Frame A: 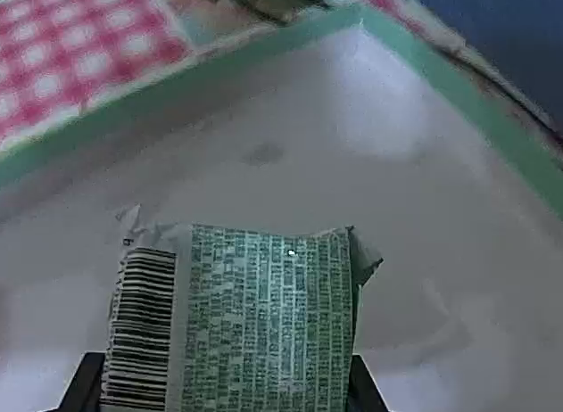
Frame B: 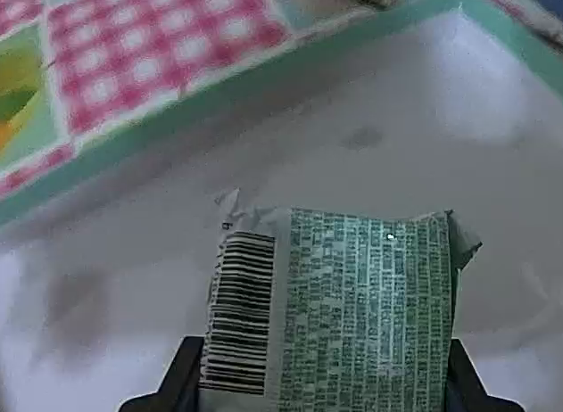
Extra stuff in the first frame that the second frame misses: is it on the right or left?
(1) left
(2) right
2
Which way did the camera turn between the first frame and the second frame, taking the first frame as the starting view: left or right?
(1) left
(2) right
1
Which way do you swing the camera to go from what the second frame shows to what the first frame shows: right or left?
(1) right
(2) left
1
